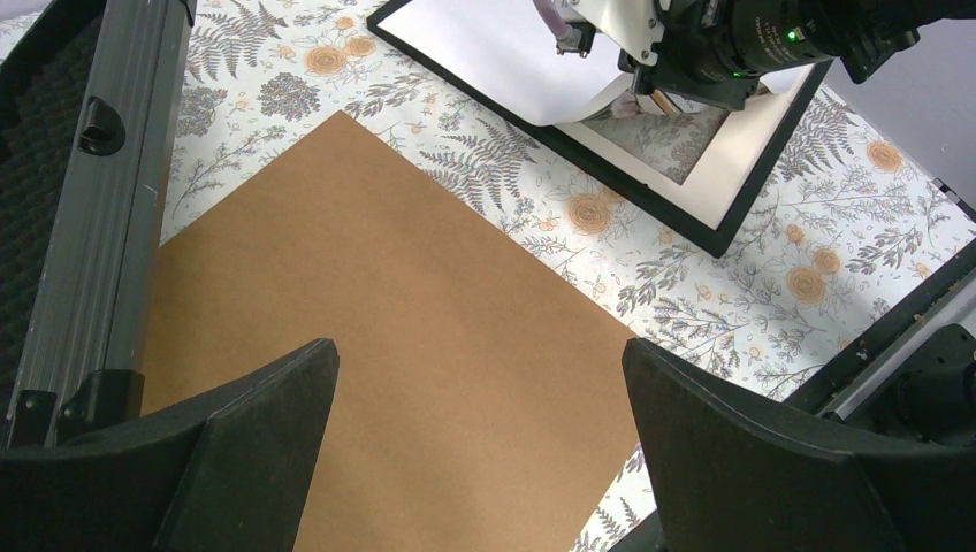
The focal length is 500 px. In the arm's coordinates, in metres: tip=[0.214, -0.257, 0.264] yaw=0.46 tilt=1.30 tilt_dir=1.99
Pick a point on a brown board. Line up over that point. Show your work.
Brown board: at (479, 442)
Where the gripper would land: (443, 440)
Error right in the image ~ 0.028 m
Error up in the image ~ 0.000 m
Image right, in the arm's axes = (cos(yaw), sin(yaw)) = (cos(0.46), sin(0.46)) = (0.896, 0.444)
Image up, in the arm's axes = (-sin(yaw), cos(yaw)) = (-0.444, 0.896)
Move = error right * image right + error up * image up = 0.028 * (0.896, 0.444) + 0.000 * (-0.444, 0.896) = (0.025, 0.012) m
Target = tip + move = (0.214, -0.257) + (0.025, 0.012) = (0.239, -0.245) m
Length of the move = sqrt(0.025**2 + 0.012**2) = 0.028 m
Lined up to begin with (within 0.02 m)? 0.028 >= 0.02, so no
